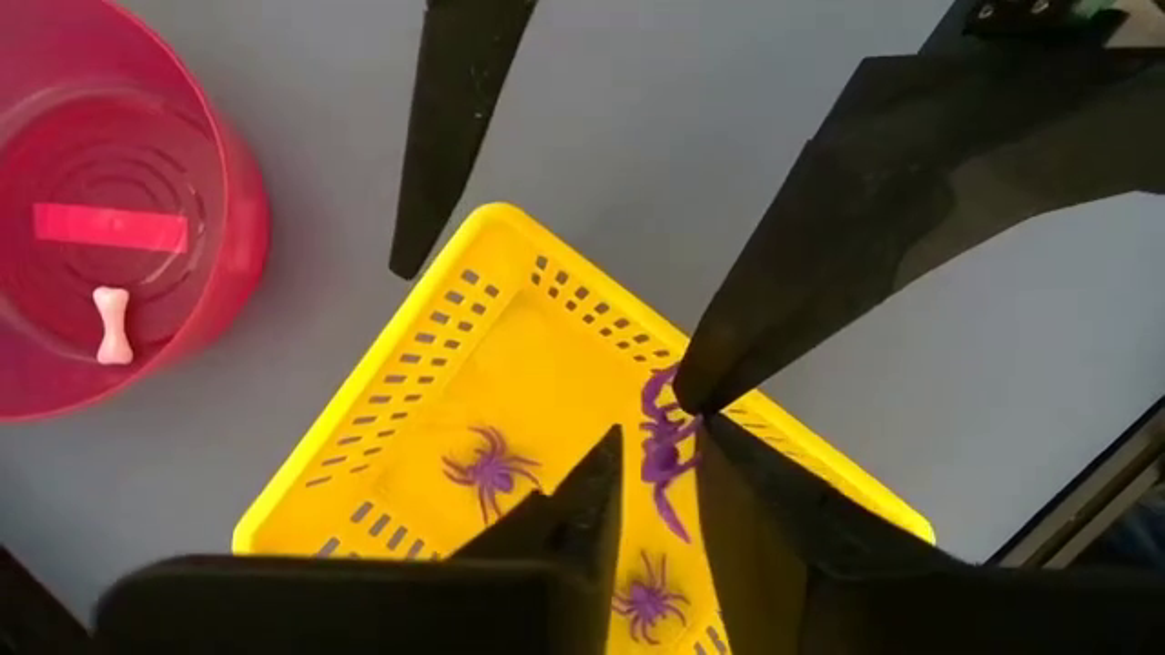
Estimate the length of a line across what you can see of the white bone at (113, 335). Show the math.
Physical size: about 2.5 cm
Endpoints: (110, 287), (115, 364)
Size in pixels = sqrt((115 - 110)^2 + (364 - 287)^2) = 77 px
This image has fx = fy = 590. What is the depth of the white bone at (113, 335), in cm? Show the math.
Distance = focal length * physical size / size in pixels = 590 * 2.5 / 77 = 19.2 cm
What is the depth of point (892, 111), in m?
0.097
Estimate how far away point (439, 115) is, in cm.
7.3
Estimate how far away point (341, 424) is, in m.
0.151
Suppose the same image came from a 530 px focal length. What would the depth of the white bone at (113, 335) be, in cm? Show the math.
Distance = focal length * physical size / size in pixels = 530 * 2.5 / 77 = 17.2 cm
